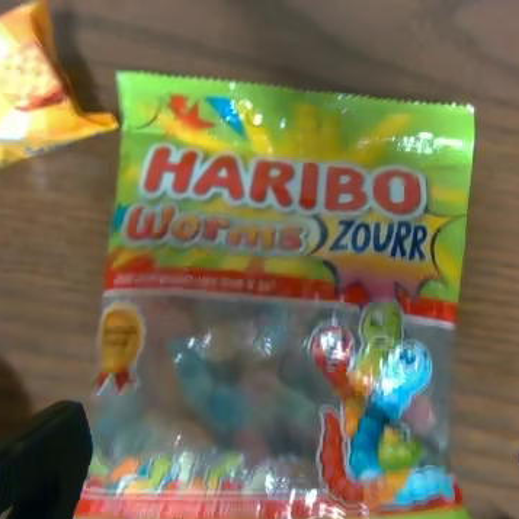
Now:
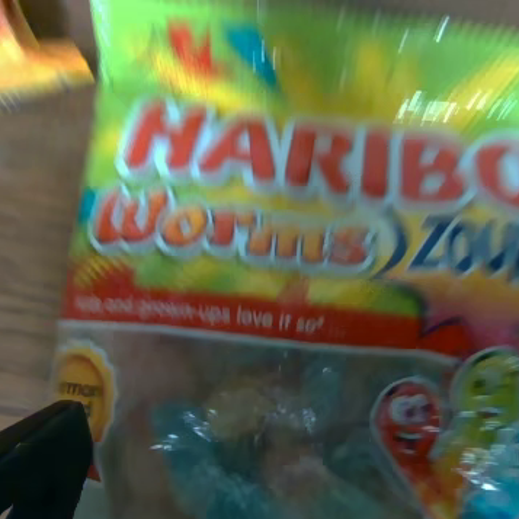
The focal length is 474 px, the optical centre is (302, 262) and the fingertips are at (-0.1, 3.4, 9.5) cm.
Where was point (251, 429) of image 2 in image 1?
[230, 353]
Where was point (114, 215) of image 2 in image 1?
[139, 222]
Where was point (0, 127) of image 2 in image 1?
[50, 161]
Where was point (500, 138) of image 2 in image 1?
[389, 169]
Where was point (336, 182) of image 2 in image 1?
[283, 198]
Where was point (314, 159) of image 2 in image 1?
[269, 183]
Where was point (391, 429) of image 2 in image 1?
[321, 353]
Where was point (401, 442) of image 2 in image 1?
[328, 361]
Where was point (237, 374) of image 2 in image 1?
[221, 318]
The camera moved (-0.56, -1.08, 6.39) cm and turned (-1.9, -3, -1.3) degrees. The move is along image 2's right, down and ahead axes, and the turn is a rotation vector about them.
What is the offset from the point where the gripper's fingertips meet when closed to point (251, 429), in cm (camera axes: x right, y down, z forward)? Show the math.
In image 1: (230, 353)
Lens distortion: small
Without the rotation = (230, 353) rotated by (1.9, 3, 1.3) degrees = (254, 335)
Disparity in y = 335 - 429 = -94 px
Pixels from centre = 335 - 262 = 73 px
Depth = (focal length * move down - pixels from centre * move ahead) / disparity = (474 * (-1.08) - 73 * 6.39) / (-94) = (-511.92 - 466.47) / (-94) = -978.39 / (-94) = 10.4 cm
Right of the camera = (x - centre x) * depth / focal length = (251 - 302) * 10.4 / 474 = -1.1 cm
Down from the camera = (y - centre y) * depth / focal length = (429 - 262) * 10.4 / 474 = 3.7 cm
Offset = (right, down, depth) - fingertips = (-1.1, 3.7, 10.4) - (-0.1, 3.4, 9.5) = (-1.0, 0.3, 0.9) cm
Between the fingers? maybe
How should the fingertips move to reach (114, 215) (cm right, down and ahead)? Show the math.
In image 1: (139, 222)
Lens distortion: small
Without the rotation = (139, 222) rotated by (1.9, 3, 1.3) degrees = (167, 204)
Disparity in x = 167 - 114 = 53 px
Pixels from centre = 167 - 302 = -135 px
Depth = (focal length * move right - pixels from centre * move ahead) / disparity = (474 * (-0.56) - (-135) * 6.39) / 53 = (-265.44 - (-862.65)) / 53 = 597.21 / 53 = 11.3 cm
Right of the camera = (x - centre x) * depth / focal length = (114 - 302) * 11.3 / 474 = -4.5 cm
Down from the camera = (y - centre y) * depth / focal length = (215 - 262) * 11.3 / 474 = -1.1 cm
Offset = (right, down, depth) - fingertips = (-4.5, -1.1, 11.3) - (-0.1, 3.4, 9.5) = (-4.4, -4.5, 1.8) cm
Between the fingers? no
